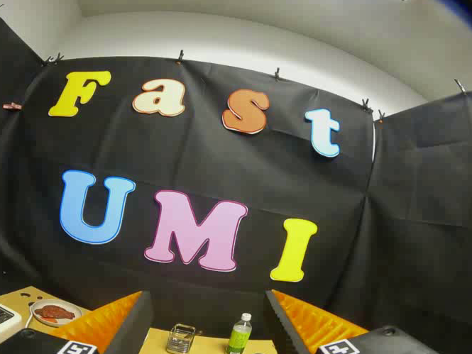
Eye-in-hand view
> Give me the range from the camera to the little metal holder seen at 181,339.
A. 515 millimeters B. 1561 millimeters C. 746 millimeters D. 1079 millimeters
A
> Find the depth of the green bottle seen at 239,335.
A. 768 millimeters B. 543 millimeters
B
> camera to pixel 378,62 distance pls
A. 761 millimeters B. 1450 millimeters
B
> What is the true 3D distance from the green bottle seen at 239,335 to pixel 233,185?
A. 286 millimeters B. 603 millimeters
B
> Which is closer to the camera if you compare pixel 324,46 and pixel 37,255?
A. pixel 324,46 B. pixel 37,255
B
